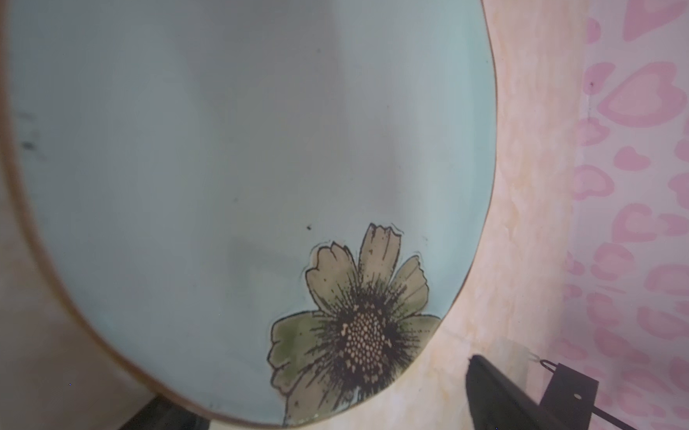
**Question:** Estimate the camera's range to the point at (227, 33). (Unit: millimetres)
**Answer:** 80

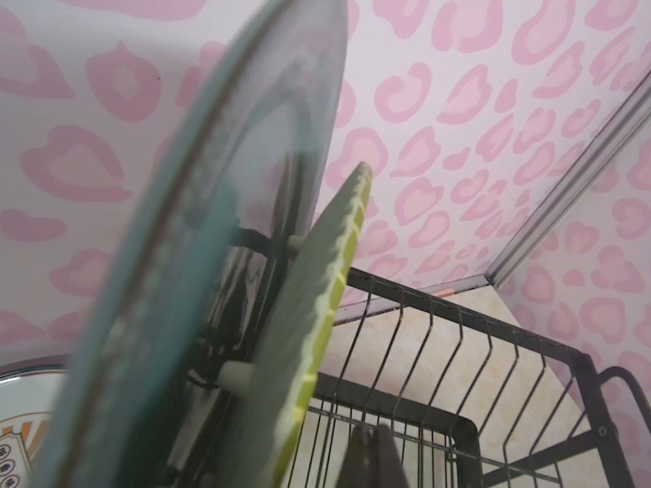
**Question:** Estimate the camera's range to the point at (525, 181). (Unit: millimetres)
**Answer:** 506

